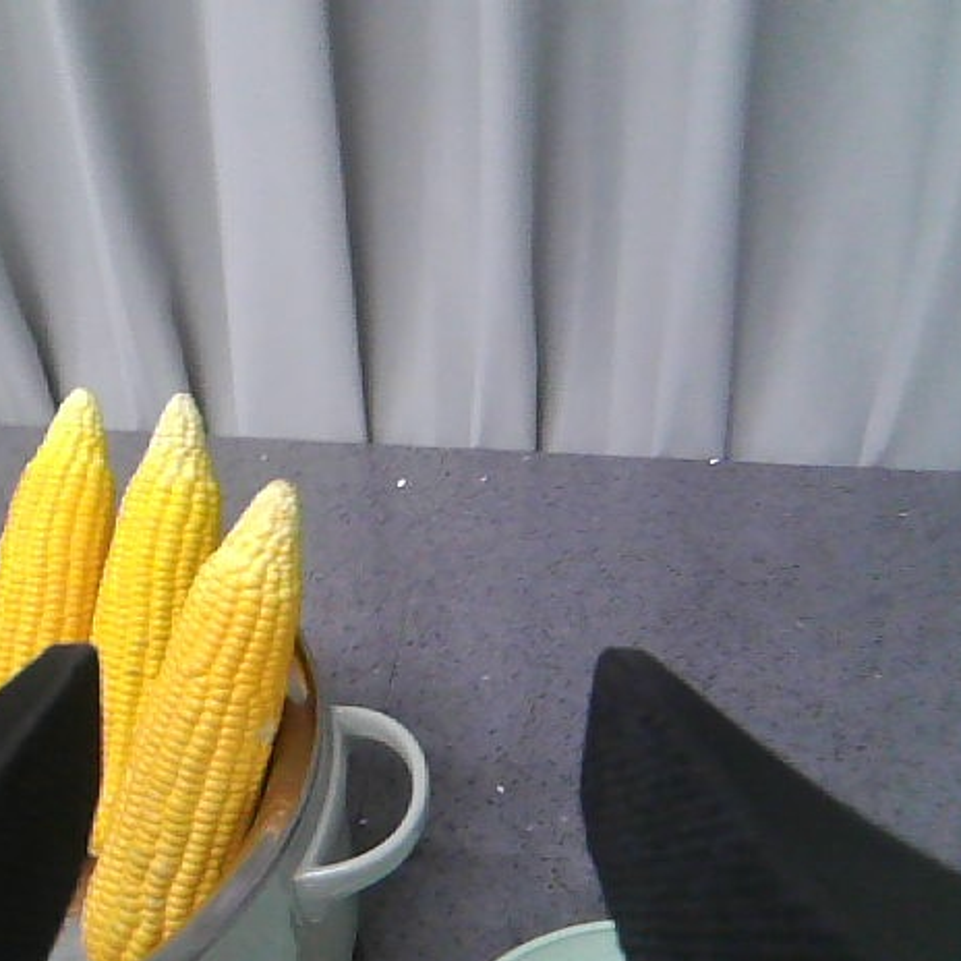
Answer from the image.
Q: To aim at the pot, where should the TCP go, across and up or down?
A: 0.9 inches left, 6.9 inches down.
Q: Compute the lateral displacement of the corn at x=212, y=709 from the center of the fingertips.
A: 1.7 inches left.
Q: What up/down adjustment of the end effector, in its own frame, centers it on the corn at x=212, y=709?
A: 4.9 inches down.
